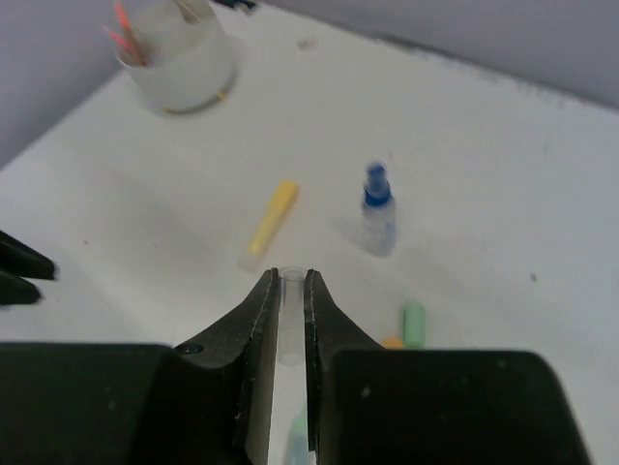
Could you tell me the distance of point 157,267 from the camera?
0.457 meters

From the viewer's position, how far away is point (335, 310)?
10.2 centimetres

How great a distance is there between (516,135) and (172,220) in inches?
17.12

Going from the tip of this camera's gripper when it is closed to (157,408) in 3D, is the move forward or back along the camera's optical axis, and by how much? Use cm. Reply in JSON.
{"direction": "back", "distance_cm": 11.1}

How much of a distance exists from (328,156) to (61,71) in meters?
0.495

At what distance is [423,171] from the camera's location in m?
0.447

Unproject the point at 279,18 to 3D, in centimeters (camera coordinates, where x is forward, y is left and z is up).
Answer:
(64.4, 5.3, 37.5)

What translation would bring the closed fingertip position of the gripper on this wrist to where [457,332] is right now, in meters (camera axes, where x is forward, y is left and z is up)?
(0.207, -0.146, -0.073)

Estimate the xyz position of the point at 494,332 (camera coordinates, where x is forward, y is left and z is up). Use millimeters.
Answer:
(350, -172, -88)

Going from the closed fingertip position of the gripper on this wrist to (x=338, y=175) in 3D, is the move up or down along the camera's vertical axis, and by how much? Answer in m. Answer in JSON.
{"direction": "up", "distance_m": 0.093}

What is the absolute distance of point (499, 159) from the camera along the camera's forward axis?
43.4 cm

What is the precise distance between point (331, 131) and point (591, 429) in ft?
1.343

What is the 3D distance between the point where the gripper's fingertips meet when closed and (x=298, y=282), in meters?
0.006

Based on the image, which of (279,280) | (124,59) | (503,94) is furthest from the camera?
(124,59)

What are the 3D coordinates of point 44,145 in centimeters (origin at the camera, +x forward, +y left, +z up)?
(61.0, 43.1, 15.0)

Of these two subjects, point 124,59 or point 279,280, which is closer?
point 279,280

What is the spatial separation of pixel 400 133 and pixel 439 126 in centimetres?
4.8

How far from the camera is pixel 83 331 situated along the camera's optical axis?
43.6cm

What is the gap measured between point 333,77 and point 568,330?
432 millimetres

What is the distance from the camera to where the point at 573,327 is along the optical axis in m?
0.339

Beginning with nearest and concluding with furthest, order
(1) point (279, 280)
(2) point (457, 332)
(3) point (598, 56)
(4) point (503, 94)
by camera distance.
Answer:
(1) point (279, 280) < (2) point (457, 332) < (3) point (598, 56) < (4) point (503, 94)

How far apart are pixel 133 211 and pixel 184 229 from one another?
0.284 ft

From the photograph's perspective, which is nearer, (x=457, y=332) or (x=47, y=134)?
(x=457, y=332)

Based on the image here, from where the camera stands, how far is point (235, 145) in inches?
20.67

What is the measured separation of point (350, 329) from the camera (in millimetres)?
89

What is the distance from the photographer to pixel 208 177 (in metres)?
0.507

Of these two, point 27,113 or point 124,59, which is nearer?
point 124,59
